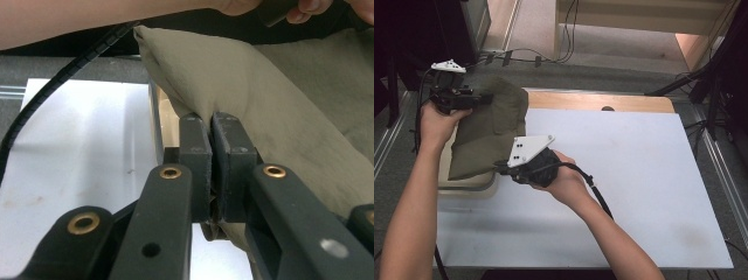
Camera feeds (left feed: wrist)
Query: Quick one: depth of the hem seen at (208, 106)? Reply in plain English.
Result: Judging by eye, the hem seen at (208, 106) is 4.8 in from the camera.
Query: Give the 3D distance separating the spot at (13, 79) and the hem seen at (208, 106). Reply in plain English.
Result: Straight-line distance, the spot at (13, 79) to the hem seen at (208, 106): 54.1 in.
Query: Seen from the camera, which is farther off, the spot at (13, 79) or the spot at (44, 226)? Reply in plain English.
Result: Given the spot at (13, 79) and the spot at (44, 226), the farther one from the lens is the spot at (13, 79).
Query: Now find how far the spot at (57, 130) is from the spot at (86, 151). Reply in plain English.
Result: The segment joining the spot at (86, 151) and the spot at (57, 130) has a length of 1.8 in.
